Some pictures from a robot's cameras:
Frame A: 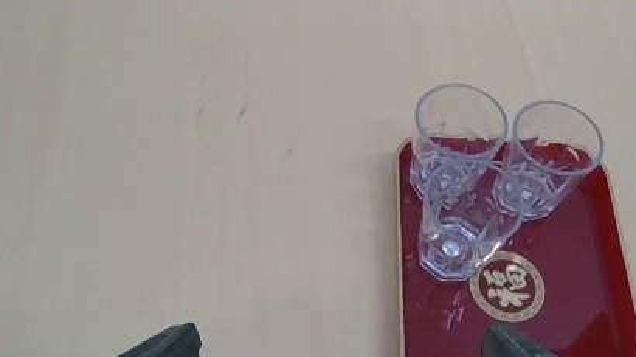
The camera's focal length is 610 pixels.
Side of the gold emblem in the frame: right.
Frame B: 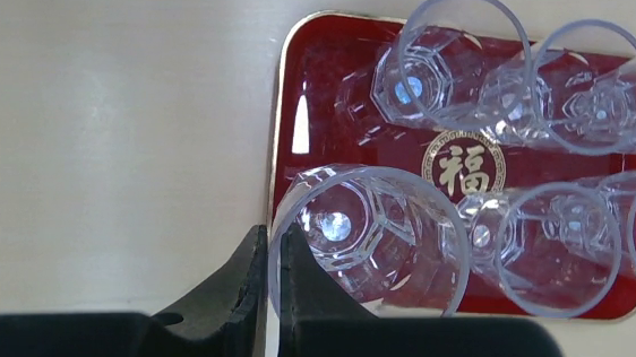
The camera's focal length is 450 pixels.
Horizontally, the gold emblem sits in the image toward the right.
